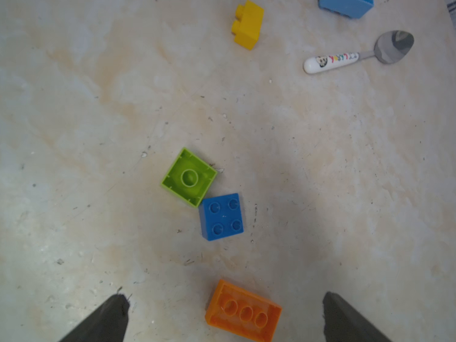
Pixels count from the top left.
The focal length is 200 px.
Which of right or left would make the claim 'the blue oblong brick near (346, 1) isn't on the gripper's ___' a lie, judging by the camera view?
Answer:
Right
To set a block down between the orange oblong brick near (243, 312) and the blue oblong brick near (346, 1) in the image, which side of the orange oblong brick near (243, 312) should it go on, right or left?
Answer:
Right
